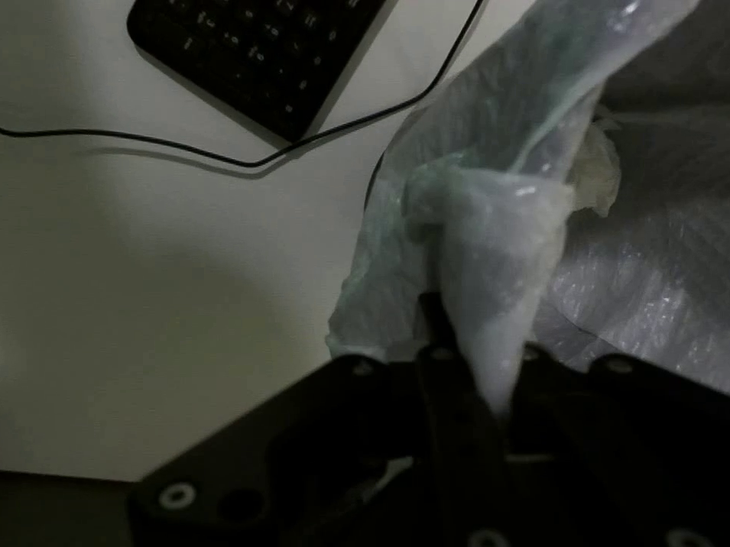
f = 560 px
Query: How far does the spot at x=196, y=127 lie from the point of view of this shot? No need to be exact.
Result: 16 inches.
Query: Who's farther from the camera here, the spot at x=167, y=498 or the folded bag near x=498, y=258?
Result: The folded bag near x=498, y=258.
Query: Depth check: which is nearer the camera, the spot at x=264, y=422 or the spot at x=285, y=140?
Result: The spot at x=264, y=422.
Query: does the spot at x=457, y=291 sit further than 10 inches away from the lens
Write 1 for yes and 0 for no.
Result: 0
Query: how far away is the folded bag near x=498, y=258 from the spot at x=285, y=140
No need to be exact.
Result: 13 inches.
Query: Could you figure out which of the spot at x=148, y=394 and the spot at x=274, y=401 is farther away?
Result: The spot at x=148, y=394.
